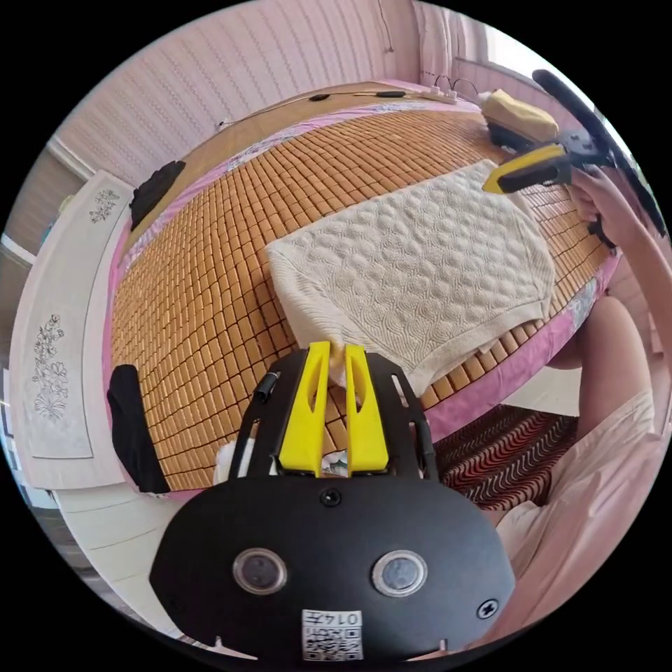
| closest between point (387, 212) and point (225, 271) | point (387, 212) |
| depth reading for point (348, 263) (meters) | 0.256 |
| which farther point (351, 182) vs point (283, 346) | point (351, 182) |
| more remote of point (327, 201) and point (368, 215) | point (327, 201) |
